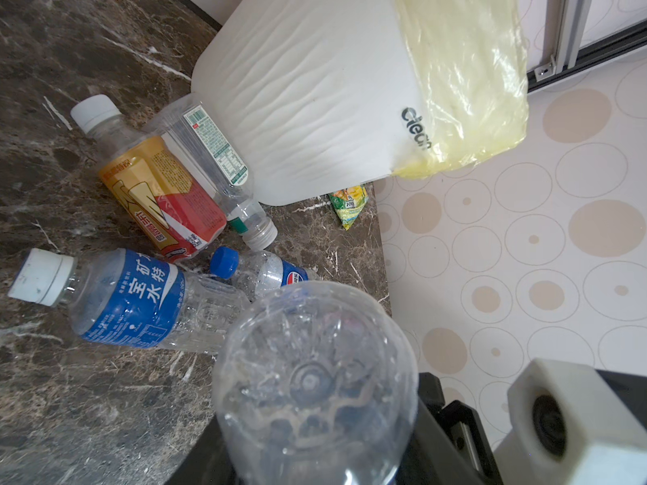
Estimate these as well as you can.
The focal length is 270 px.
* **the spot at (119,53) depth value:** 26 cm
* **the orange-red bottle seen at (161,197) depth from viewpoint:** 22 cm
* **the spot at (577,369) z distance from camera:** 10 cm
* **deeper of the spot at (521,423) and the spot at (400,227):** the spot at (400,227)
* **camera proximity the spot at (325,158) vs the spot at (254,428):** the spot at (254,428)
* **the spot at (224,188) distance from lens:** 27 cm
